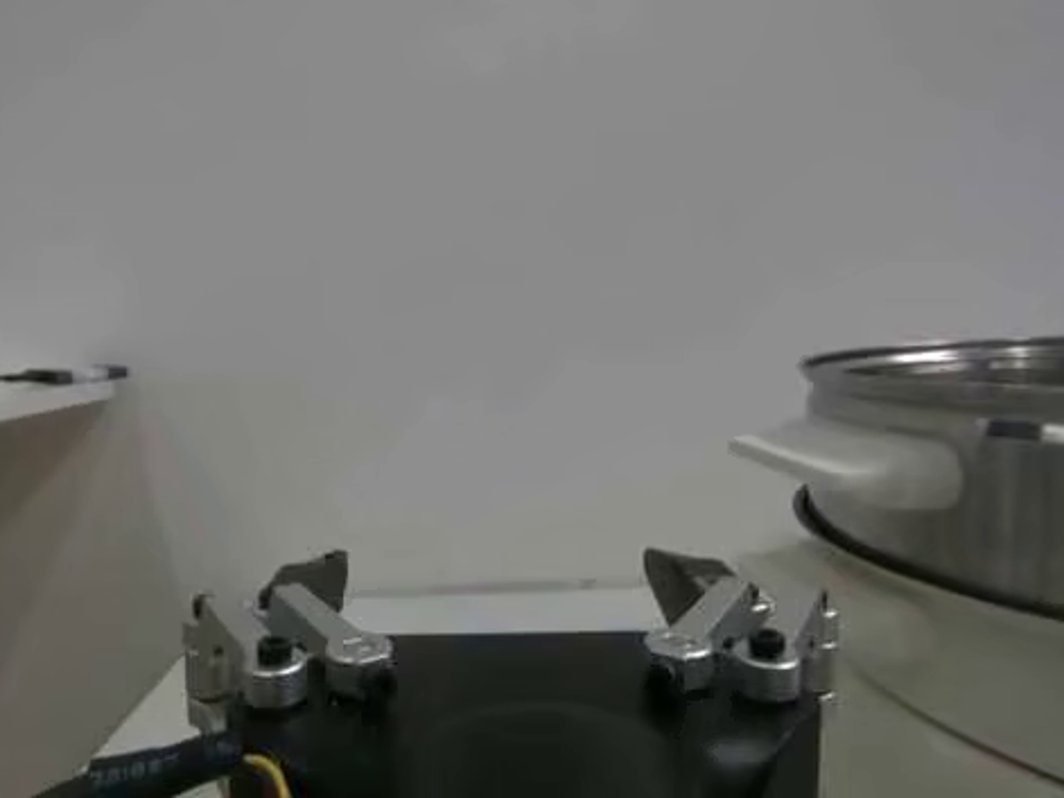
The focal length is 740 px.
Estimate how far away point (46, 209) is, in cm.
65.4
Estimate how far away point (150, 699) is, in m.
0.509
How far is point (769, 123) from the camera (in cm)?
62.6
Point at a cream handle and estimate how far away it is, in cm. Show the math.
Pixel: (895, 469)
Edge pixels: (733, 443), (960, 483)
Size in pixels = sqrt((960 - 733)^2 + (483 - 443)^2) = 230 px
Actual size ≈ 8.5 cm
Depth = focal length * actual size / size in pixels = 740 * 8.5 / 230 = 27.3 cm
